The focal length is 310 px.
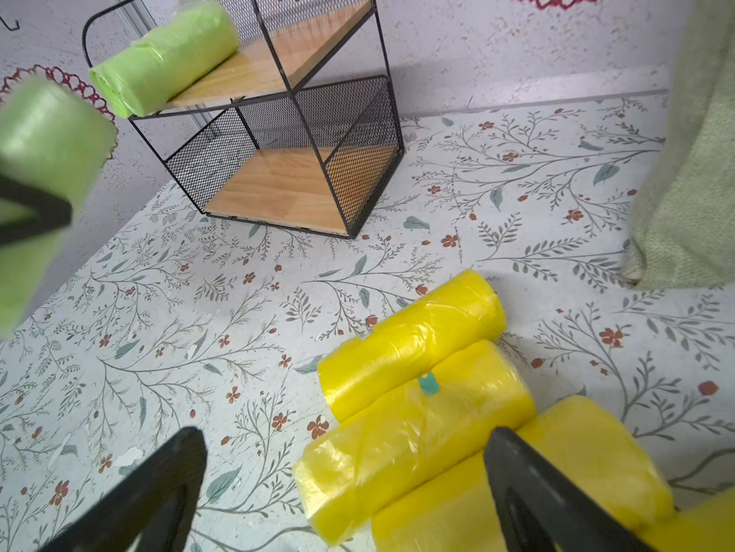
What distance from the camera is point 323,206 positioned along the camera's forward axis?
1.297ft

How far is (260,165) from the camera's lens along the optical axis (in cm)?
52.2

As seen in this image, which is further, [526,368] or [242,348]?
[242,348]

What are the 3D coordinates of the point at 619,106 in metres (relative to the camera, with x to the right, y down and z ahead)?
(0.286, -0.181, 0.372)

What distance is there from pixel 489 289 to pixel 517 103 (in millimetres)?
373

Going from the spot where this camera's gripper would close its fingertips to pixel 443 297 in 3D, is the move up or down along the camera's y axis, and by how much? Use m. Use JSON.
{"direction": "up", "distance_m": 0.035}

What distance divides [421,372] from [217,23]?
412mm

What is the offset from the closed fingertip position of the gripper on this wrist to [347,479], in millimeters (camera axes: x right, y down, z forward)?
(-5, 54, 74)

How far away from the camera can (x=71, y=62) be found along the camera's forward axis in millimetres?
529

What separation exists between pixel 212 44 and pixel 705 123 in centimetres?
43.3

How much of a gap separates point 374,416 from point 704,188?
233 millimetres

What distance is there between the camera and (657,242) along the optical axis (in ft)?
0.76

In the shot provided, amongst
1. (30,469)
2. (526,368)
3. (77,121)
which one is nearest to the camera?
(77,121)

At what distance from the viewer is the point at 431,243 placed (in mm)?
327

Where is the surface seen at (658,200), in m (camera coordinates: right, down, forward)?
(0.192, -0.047, 0.218)

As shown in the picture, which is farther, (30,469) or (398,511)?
(30,469)

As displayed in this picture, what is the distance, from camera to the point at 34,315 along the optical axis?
47.0cm

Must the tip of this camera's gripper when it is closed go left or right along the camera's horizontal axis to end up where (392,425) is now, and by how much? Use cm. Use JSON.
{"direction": "right", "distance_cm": 2.1}

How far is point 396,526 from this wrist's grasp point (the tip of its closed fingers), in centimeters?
9.2

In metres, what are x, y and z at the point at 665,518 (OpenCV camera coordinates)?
(0.131, 0.100, 0.148)

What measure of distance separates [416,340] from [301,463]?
0.331 feet

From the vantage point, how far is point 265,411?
26.3 cm

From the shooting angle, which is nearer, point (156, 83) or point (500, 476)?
point (500, 476)

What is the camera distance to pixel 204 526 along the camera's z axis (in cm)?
22.1

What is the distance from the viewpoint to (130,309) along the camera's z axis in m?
0.41

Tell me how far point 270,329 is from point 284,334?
0.02 meters

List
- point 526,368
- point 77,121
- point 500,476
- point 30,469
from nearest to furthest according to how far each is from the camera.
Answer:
point 500,476
point 77,121
point 526,368
point 30,469
